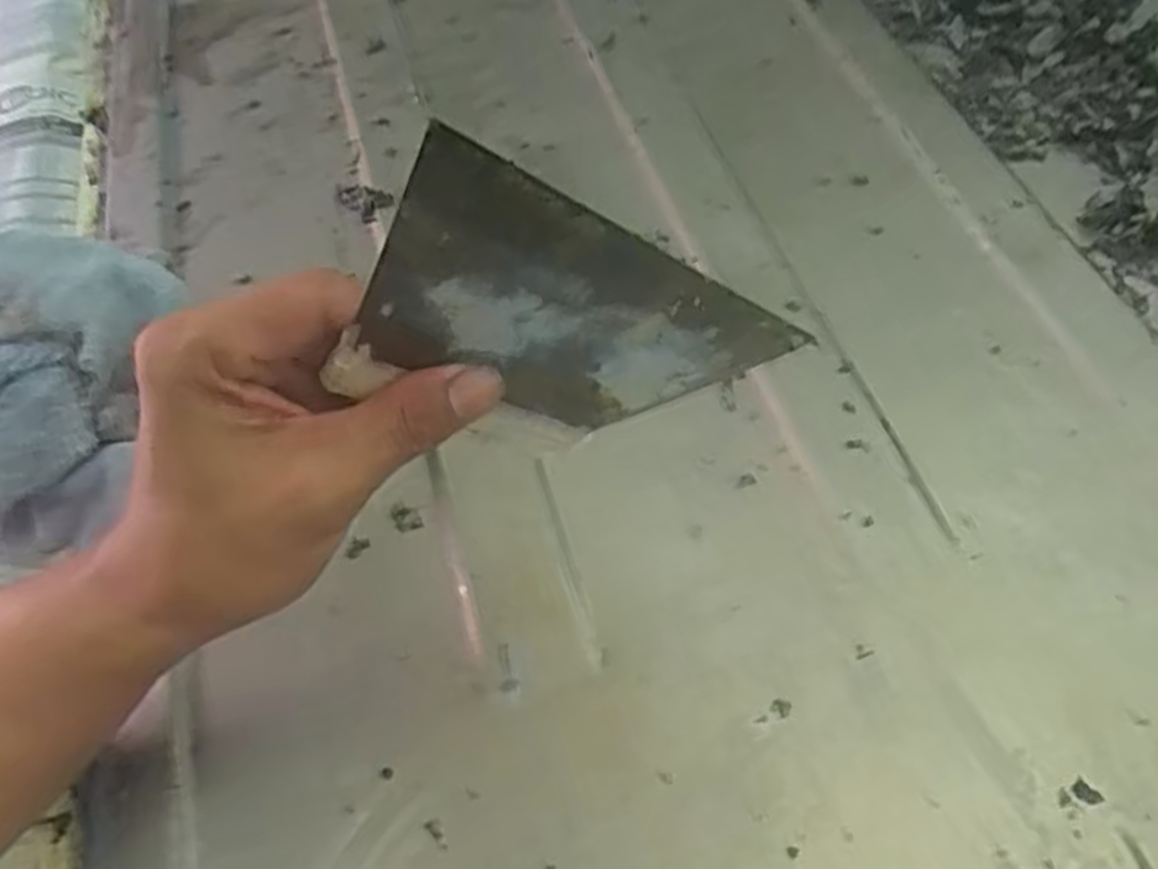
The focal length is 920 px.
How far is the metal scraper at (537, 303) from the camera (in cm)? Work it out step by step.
Opposite edges: (431, 119), (814, 341)
Physical size ≈ 13.3 cm
Size in pixels = √((814 - 431)² + (341 - 119)²) = 443 px
Depth = focal length × physical size / size in pixels = 920 × 13.3 / 443 = 27.6 cm
